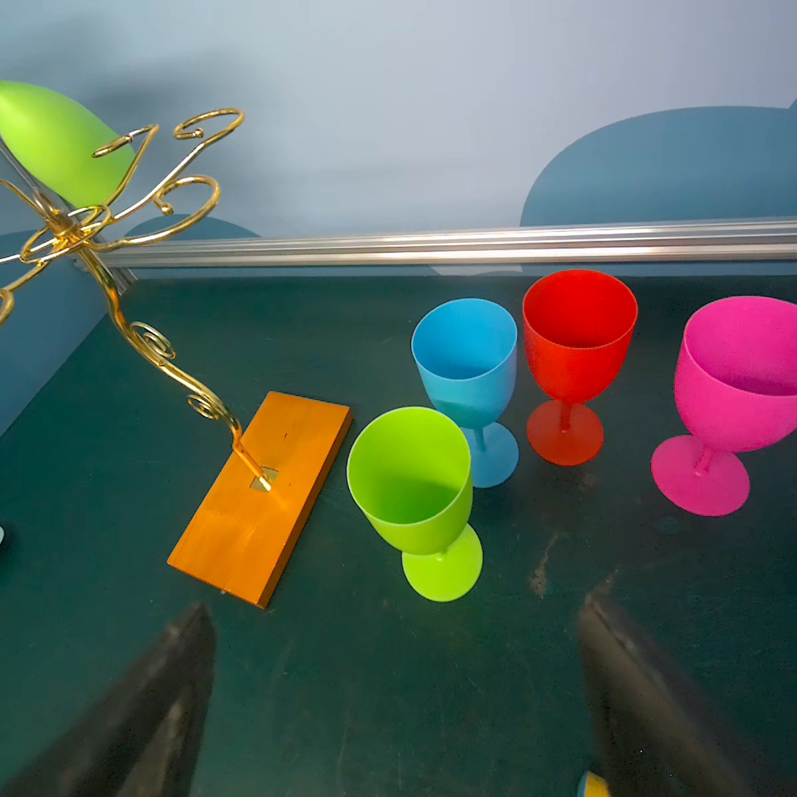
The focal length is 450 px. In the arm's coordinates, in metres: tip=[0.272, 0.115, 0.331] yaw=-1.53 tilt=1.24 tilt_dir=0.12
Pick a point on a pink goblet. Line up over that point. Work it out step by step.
Pink goblet: pixel (761, 353)
Where the gripper would land: (487, 758)
Error right in the image ≈ 0.240 m
Error up in the image ≈ 0.198 m
Image right, in the arm's axes = (cos(yaw), sin(yaw)) = (cos(-1.53), sin(-1.53)) = (0.041, -0.999)
Image up, in the arm's axes = (-sin(yaw), cos(yaw)) = (0.999, 0.041)
Move = error right × image right + error up × image up = 0.240 × (0.041, -0.999) + 0.198 × (0.999, 0.041) = (0.208, -0.232) m
Goal = tip + move = (0.272, 0.115) + (0.208, -0.232) = (0.480, -0.117) m
Length of the move = √(0.208² + (-0.232)²) = 0.312 m
Lined up to begin with (within 0.02 m)? 0.312 ≥ 0.02, so no
